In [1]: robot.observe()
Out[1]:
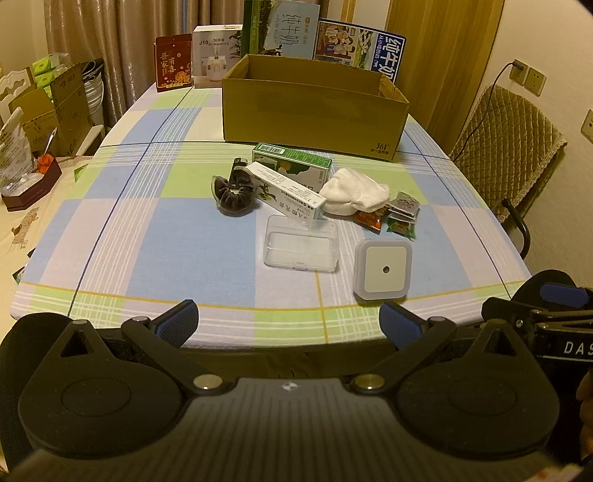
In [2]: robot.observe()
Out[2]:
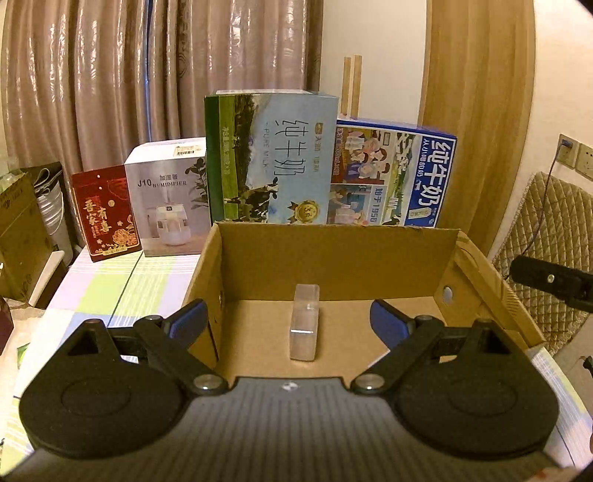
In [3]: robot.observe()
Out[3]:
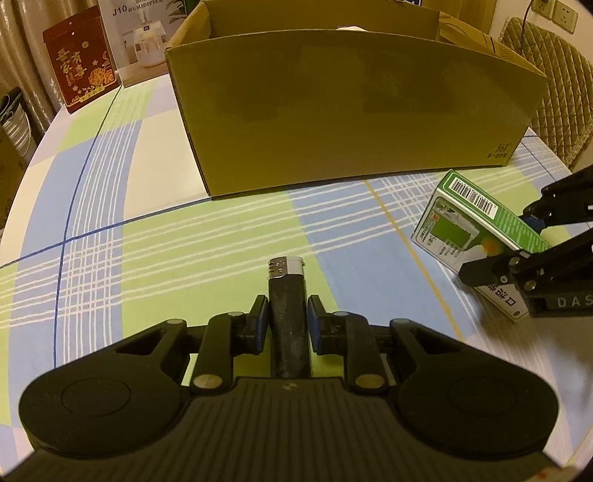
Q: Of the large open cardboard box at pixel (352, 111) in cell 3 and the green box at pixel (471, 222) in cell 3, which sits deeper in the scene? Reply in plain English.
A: The large open cardboard box is more distant.
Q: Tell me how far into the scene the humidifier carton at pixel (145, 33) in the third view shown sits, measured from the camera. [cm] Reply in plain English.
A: Depth: 30.7 centimeters.
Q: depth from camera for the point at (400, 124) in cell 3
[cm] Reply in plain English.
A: 18.8 centimeters, roughly.
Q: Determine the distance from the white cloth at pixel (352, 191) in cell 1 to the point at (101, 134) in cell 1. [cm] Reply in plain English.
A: Roughly 152.7 centimeters in a straight line.
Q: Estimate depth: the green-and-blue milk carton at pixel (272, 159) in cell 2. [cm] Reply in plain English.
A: 42.1 centimeters or so.
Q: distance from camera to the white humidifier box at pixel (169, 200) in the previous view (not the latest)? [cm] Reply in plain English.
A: It's about 41.8 centimeters away.
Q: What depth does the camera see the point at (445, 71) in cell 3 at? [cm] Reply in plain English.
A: I'd say 14.7 centimeters.
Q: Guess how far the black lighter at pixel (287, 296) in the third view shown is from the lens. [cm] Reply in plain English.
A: Roughly 16.0 centimeters from the viewpoint.
